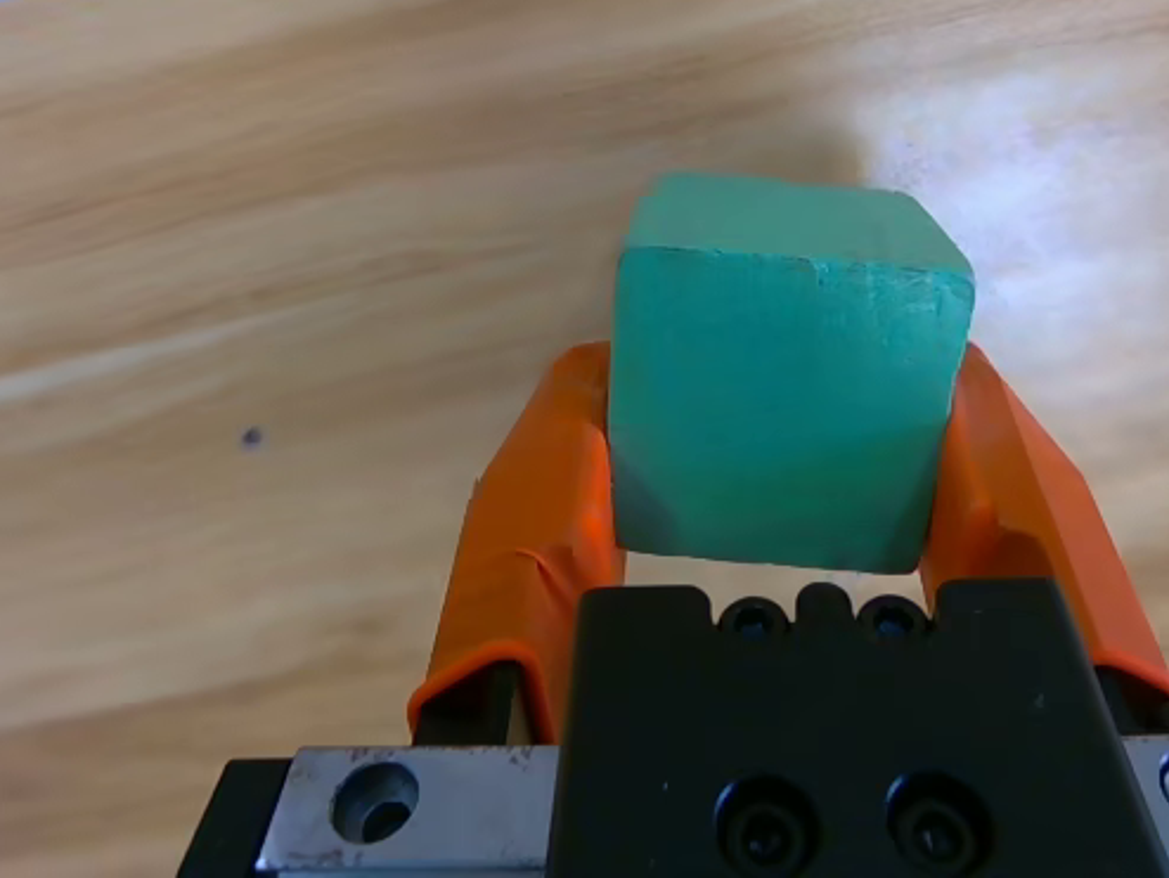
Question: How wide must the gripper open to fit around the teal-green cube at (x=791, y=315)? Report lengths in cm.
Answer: 4.0 cm

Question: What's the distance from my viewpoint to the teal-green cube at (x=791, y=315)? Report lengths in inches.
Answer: 4.2 in

